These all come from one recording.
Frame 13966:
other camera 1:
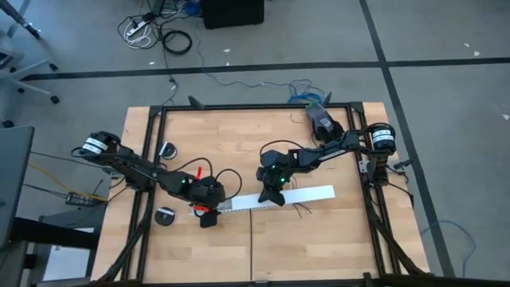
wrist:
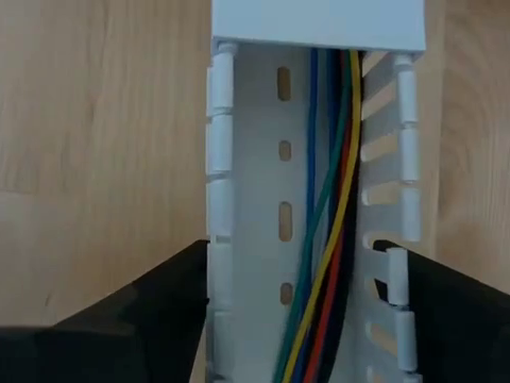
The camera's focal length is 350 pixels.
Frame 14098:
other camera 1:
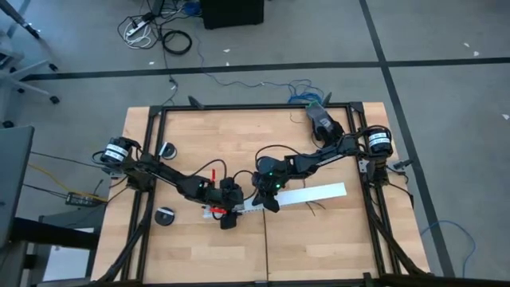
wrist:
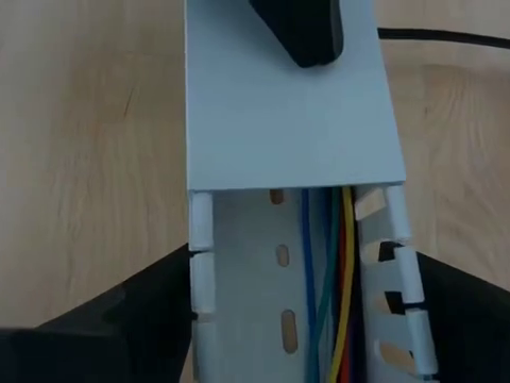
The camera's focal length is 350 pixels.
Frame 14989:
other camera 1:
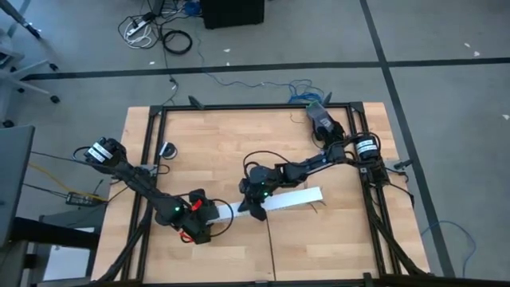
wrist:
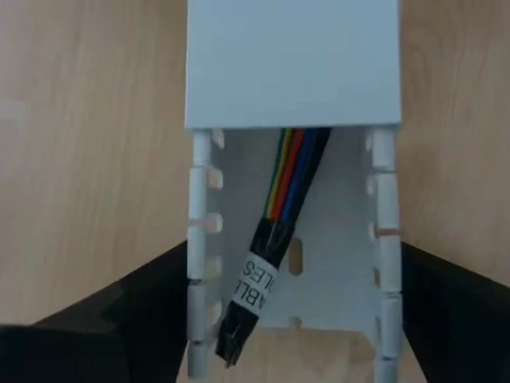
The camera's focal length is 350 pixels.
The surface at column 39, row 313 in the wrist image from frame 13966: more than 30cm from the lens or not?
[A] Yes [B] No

[B] No

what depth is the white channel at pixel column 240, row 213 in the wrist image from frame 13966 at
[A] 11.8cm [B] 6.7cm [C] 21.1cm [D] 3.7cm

[A] 11.8cm

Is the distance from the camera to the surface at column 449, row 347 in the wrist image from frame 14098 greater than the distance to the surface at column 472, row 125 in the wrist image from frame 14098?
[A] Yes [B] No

[B] No

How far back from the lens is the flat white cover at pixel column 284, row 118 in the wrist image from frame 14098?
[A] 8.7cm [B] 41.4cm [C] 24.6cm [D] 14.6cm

[A] 8.7cm

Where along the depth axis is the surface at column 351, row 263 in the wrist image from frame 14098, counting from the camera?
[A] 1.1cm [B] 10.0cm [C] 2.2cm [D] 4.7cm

[B] 10.0cm

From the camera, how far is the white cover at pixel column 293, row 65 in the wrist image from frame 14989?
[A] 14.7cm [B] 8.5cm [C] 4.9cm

[B] 8.5cm

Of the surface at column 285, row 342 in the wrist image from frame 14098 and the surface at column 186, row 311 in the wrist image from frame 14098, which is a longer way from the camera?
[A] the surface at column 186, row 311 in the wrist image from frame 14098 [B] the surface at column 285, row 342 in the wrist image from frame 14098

[B] the surface at column 285, row 342 in the wrist image from frame 14098

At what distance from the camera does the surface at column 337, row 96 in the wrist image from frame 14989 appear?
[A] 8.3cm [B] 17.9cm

[A] 8.3cm

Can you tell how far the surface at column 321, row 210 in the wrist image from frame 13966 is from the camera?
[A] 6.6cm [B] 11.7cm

[B] 11.7cm

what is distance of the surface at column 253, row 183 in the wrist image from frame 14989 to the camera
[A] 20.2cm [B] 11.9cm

[B] 11.9cm

